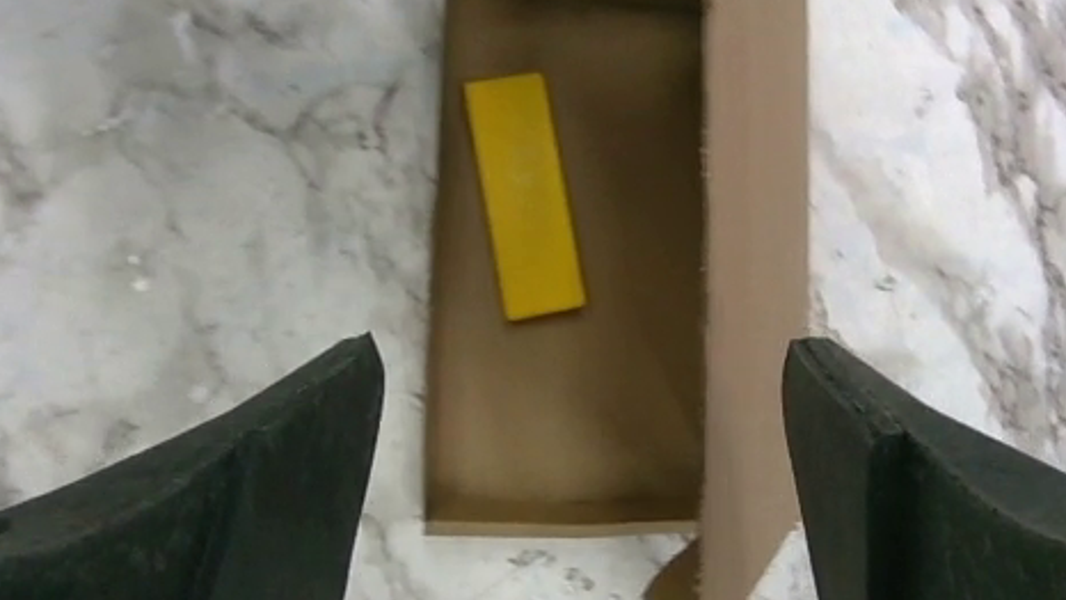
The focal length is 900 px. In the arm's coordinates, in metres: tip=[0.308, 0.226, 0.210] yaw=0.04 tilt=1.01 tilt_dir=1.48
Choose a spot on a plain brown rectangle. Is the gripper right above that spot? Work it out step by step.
Plain brown rectangle: pixel (563, 422)
Spot straight below the gripper: (491, 350)
Offset right in the picture ≈ 0.028 m
Offset up in the picture ≈ -0.027 m
Picture right, in the arm's axes = (cos(yaw), sin(yaw)) = (cos(0.04), sin(0.04)) = (0.999, 0.040)
Picture up, in the arm's axes = (-sin(yaw), cos(yaw)) = (-0.040, 0.999)
Move = offset right × picture right + offset up × picture up = 0.028 × (0.999, 0.040) + (-0.027) × (-0.040, 0.999) = (0.029, -0.026) m
Target = tip + move = (0.308, 0.226) + (0.029, -0.026) = (0.337, 0.200) m
Distance to move = √(0.029² + (-0.026)²) = 0.039 m
Lined up (within 0.02 m)? 0.039 ≥ 0.02, so no
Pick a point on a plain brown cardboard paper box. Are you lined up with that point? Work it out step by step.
Plain brown cardboard paper box: pixel (621, 415)
Spot straight below the gripper: (491, 350)
Offset right in the picture ≈ 0.049 m
Offset up in the picture ≈ -0.025 m
Picture right, in the arm's axes = (cos(yaw), sin(yaw)) = (cos(0.04), sin(0.04)) = (0.999, 0.040)
Picture up, in the arm's axes = (-sin(yaw), cos(yaw)) = (-0.040, 0.999)
Move = offset right × picture right + offset up × picture up = 0.049 × (0.999, 0.040) + (-0.025) × (-0.040, 0.999) = (0.050, -0.023) m
Target = tip + move = (0.308, 0.226) + (0.050, -0.023) = (0.358, 0.203) m
Distance to move = √(0.050² + (-0.023)²) = 0.055 m
Lined up (within 0.02 m)? 0.055 ≥ 0.02, so no
